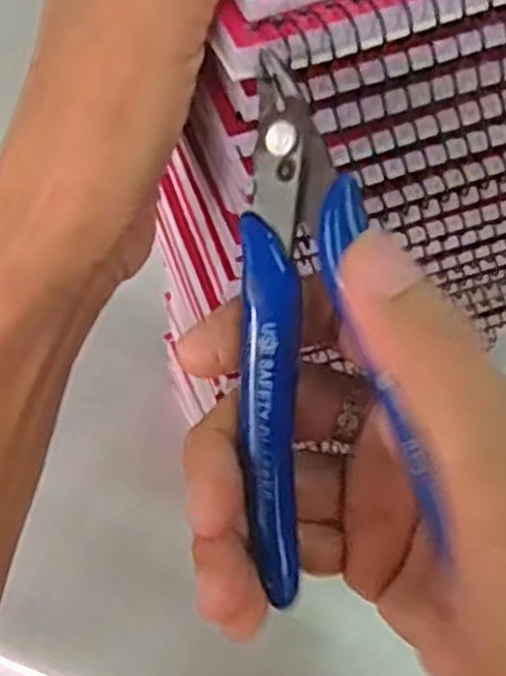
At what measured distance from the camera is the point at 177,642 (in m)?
0.38

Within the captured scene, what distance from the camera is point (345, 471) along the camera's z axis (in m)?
0.21

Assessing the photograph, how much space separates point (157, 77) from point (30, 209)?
4.2cm

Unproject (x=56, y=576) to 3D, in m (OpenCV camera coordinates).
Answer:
(-0.098, 0.119, 0.392)

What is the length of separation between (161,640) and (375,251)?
0.28 meters

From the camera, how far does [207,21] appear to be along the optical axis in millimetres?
190

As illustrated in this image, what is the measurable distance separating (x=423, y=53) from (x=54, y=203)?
96 millimetres

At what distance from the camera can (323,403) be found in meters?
0.21

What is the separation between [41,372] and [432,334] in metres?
0.11

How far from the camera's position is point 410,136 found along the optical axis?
0.23 m

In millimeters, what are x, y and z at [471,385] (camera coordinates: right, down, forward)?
(43, 10, 162)

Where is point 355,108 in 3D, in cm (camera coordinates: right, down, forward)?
(2.6, -5.7, 21.6)

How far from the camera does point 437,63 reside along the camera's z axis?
212 millimetres

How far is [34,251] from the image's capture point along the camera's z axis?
0.646 ft

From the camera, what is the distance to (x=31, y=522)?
0.40 m

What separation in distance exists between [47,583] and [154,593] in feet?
0.18

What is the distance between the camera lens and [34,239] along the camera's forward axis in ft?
0.64
